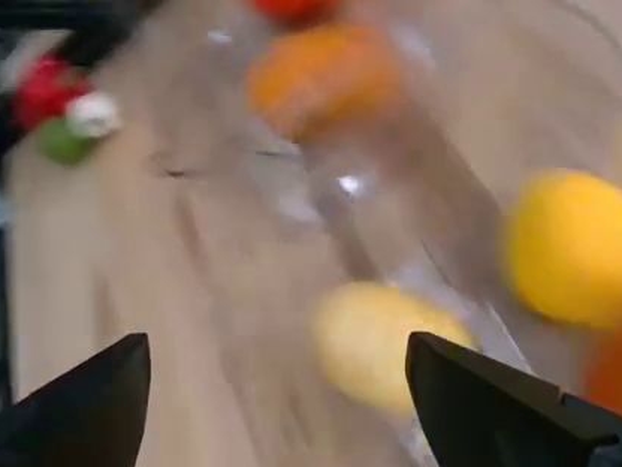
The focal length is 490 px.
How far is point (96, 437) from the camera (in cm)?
7.6
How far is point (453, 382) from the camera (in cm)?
8.7
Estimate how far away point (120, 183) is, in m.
0.450
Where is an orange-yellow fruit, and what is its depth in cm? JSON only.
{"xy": [323, 81], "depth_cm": 26.9}
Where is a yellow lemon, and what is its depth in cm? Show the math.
Location: (582, 249)
Opposite edges: (552, 318), (611, 186)
Size in pixels = sqrt((611 - 552)^2 + (318 - 186)^2) = 145 px
Physical size ≈ 5.7 cm
Distance from the camera = focal length * physical size / size in pixels = 490 * 5.7 / 145 = 19.3 cm
